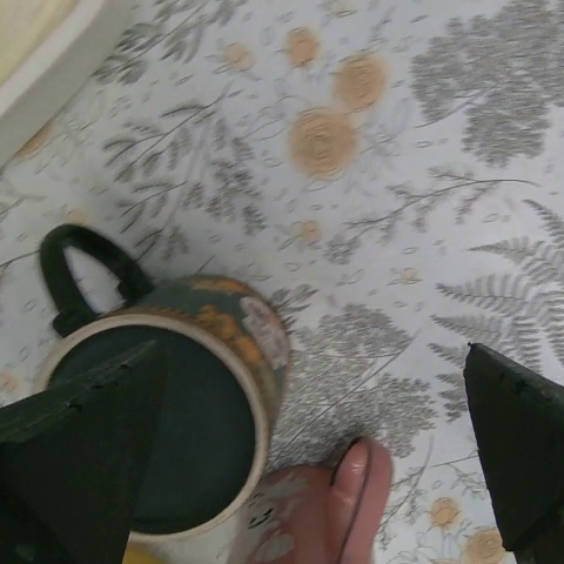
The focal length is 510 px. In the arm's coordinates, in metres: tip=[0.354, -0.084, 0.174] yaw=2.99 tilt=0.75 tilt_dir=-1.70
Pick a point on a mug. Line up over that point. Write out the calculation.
Mug: pixel (206, 316)
Spot straight below the gripper: (323, 285)
Offset right in the picture ≈ -0.048 m
Offset up in the picture ≈ -0.002 m
Picture right, in the arm's axes = (cos(yaw), sin(yaw)) = (cos(2.99), sin(2.99)) = (-0.989, 0.151)
Picture up, in the arm's axes = (-sin(yaw), cos(yaw)) = (-0.151, -0.989)
Move = offset right × picture right + offset up × picture up = -0.048 × (-0.989, 0.151) + (-0.002) × (-0.151, -0.989) = (0.048, -0.005) m
Target = tip + move = (0.354, -0.084) + (0.048, -0.005) = (0.402, -0.089) m
Distance to move = √(0.048² + (-0.005)²) = 0.048 m
Lined up before moving (within 0.02 m)? 0.048 ≥ 0.02, so no
